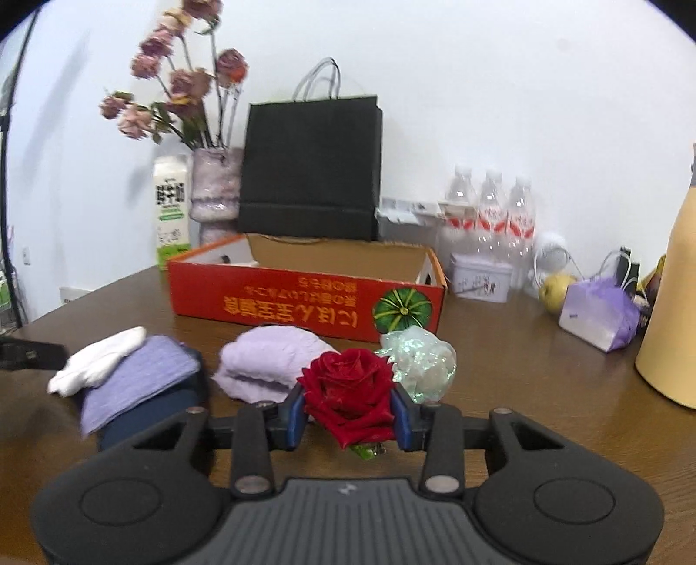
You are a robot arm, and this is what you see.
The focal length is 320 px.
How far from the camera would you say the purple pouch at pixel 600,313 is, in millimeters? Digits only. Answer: 348
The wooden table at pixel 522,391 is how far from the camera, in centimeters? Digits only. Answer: 26.7
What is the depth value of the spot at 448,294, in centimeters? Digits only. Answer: 52.5
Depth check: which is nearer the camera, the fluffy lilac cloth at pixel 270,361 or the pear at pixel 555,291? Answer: fluffy lilac cloth
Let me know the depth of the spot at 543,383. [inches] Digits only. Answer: 10.9
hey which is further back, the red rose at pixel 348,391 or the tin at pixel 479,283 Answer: tin
